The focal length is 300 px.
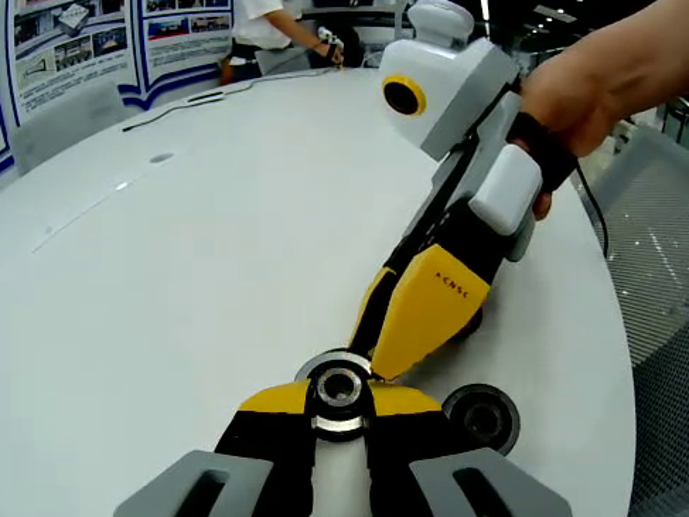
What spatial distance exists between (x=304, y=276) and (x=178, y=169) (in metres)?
0.280

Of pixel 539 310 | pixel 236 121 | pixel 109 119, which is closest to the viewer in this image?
pixel 539 310

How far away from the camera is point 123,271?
0.198 m

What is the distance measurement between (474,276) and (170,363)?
0.535 feet

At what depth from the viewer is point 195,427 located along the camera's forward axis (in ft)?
0.389

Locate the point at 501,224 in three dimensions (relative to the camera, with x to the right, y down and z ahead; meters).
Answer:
(0.060, -0.012, 0.103)

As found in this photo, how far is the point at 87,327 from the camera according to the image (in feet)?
0.498

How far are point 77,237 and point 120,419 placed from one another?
23.8 centimetres

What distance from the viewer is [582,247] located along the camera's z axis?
0.236 m

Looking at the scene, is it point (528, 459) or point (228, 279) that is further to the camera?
point (228, 279)

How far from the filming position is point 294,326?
0.172m

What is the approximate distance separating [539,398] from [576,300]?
10.1 centimetres

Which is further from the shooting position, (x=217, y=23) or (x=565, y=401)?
(x=217, y=23)

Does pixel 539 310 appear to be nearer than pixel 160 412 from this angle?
No

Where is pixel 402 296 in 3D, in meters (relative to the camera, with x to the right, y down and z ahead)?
(0.022, 0.014, 0.111)

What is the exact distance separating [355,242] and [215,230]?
0.122m

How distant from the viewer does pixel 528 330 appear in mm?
167

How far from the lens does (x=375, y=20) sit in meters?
2.056

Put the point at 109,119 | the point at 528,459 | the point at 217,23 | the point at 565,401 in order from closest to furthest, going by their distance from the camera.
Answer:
the point at 528,459
the point at 565,401
the point at 109,119
the point at 217,23

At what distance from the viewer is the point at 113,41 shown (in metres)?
1.137

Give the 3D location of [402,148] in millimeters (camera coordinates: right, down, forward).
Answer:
(84, -157, 402)

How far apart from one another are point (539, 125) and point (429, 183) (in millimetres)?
210

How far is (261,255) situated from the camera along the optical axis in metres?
0.219
